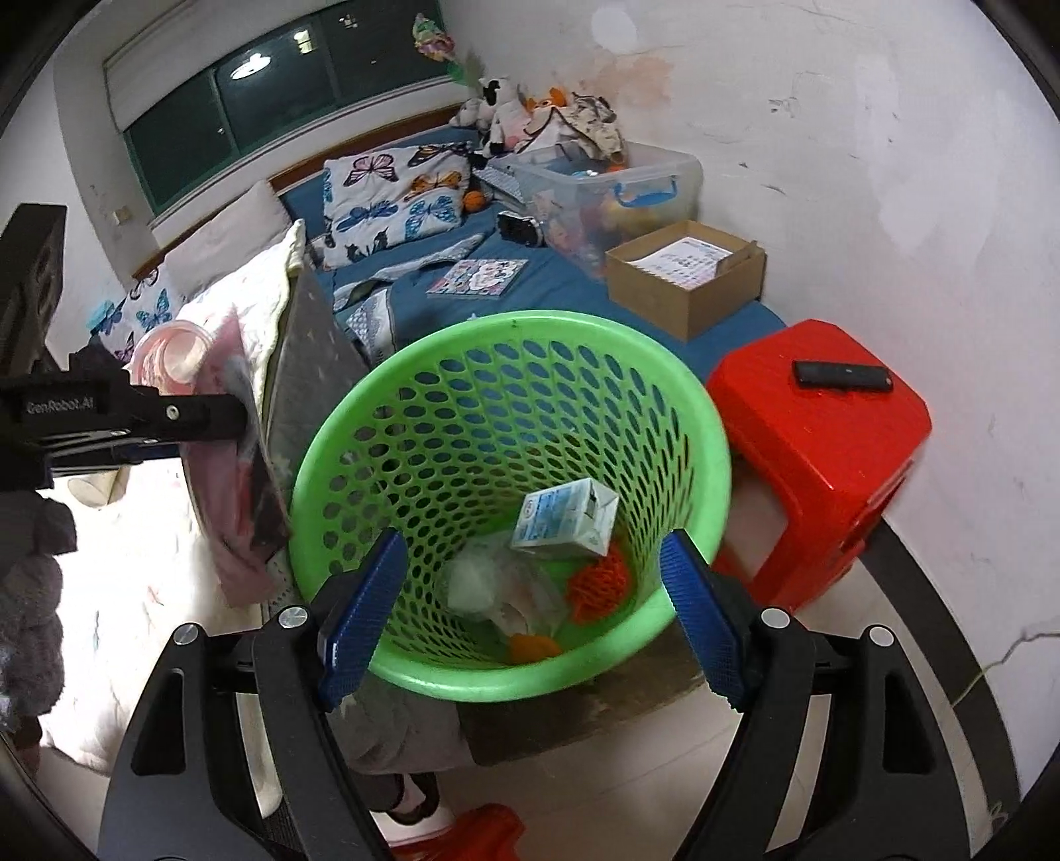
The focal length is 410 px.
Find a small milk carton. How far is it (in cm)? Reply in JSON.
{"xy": [566, 516], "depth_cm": 36.5}
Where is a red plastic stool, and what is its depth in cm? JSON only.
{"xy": [821, 451], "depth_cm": 37.8}
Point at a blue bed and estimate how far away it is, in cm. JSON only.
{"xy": [562, 279], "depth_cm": 86.9}
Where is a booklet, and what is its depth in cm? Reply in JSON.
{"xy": [476, 275], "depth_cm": 94.9}
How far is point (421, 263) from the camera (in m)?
1.093
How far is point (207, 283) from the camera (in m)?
1.195
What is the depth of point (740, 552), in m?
0.584
